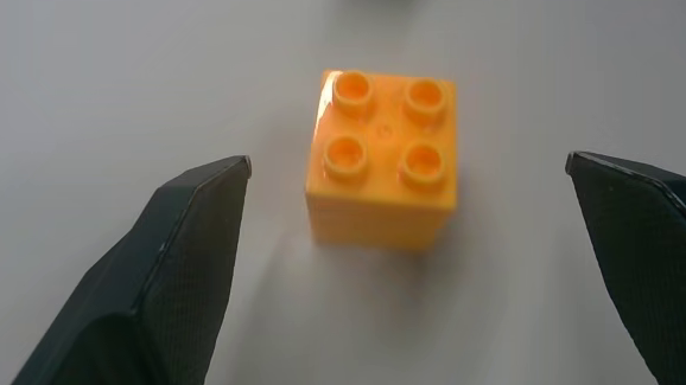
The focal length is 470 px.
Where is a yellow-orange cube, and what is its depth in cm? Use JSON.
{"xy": [380, 180], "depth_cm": 9.2}
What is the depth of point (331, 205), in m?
0.095
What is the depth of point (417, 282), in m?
0.112
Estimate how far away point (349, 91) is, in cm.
10.2
